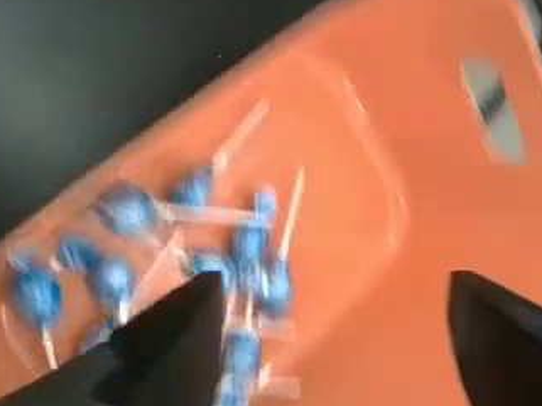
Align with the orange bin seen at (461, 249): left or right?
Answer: right
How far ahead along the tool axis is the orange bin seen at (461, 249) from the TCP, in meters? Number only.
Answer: 0.197
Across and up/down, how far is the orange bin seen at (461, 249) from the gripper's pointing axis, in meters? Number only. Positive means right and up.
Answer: 0.095, -0.084
